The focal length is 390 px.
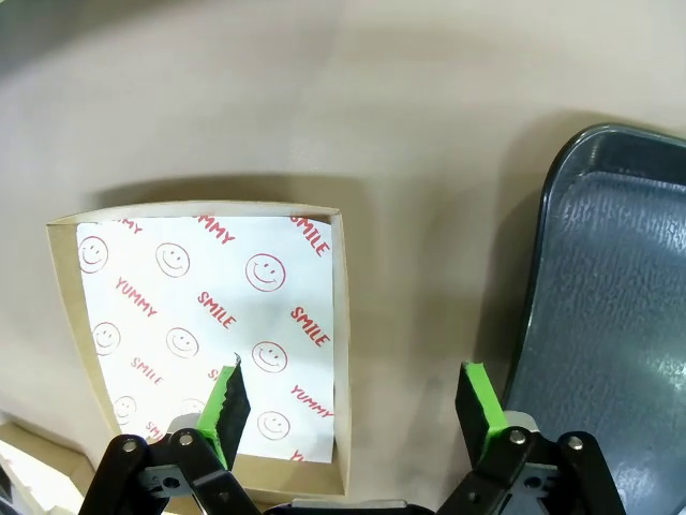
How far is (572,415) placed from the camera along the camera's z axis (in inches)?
6.89

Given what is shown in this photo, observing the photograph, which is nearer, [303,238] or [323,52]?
[323,52]

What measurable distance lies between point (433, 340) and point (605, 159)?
106 mm

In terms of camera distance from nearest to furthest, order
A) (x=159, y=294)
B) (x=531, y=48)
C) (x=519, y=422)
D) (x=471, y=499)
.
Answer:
(x=471, y=499) → (x=519, y=422) → (x=531, y=48) → (x=159, y=294)

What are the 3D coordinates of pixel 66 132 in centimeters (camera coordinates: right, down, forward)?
(-13.2, -6.3, 14.1)

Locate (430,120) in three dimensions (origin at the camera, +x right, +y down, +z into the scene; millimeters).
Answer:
(30, -53, 134)

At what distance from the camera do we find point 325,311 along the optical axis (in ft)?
0.527

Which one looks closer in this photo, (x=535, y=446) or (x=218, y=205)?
(x=535, y=446)

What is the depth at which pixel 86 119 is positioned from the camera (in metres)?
0.139

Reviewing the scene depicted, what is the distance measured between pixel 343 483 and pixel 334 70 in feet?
0.623

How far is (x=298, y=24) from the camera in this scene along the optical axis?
0.123 meters

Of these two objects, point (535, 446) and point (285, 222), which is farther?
point (285, 222)

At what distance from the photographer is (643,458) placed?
0.621 feet

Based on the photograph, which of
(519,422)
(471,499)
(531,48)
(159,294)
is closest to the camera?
(471,499)

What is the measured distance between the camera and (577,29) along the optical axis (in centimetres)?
11.4

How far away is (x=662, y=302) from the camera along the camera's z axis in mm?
150

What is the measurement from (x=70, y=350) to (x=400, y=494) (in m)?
0.218

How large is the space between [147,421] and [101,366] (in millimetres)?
46

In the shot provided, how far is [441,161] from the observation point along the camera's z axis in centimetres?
13.9

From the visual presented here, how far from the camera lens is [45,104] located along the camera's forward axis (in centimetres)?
13.7

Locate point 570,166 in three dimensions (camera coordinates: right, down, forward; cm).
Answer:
(7.9, -3.5, 11.9)

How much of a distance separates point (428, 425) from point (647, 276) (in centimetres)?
13.3

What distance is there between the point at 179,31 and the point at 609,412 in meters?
0.281
